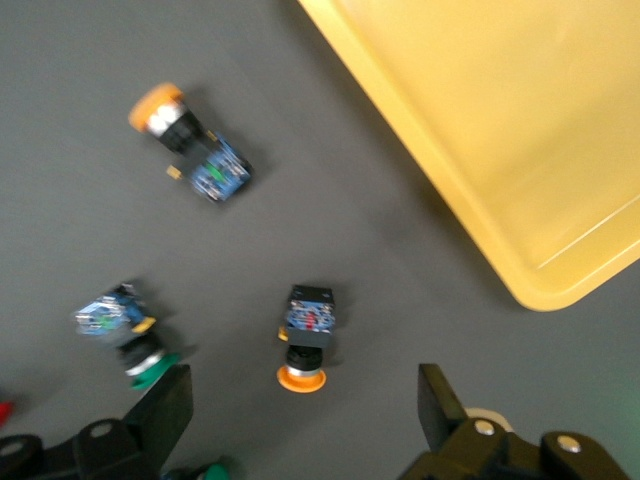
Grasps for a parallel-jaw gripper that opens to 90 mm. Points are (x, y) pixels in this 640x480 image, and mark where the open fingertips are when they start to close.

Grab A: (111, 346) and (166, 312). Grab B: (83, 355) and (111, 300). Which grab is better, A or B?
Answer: A

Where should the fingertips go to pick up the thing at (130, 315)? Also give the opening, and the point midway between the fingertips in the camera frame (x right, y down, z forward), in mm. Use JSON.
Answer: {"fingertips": [[99, 347], [171, 304]], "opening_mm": 74, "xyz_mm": [-152, 69, 311]}

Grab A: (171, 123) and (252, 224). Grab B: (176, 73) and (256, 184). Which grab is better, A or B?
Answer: B

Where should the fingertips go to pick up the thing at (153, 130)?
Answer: [[167, 179], [227, 118]]

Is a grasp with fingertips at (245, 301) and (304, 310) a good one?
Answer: No

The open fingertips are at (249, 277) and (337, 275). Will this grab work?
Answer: No

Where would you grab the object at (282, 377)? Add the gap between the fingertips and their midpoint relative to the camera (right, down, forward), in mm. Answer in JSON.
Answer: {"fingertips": [[274, 329], [338, 336]], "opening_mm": 53, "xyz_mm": [-13, 76, 319]}

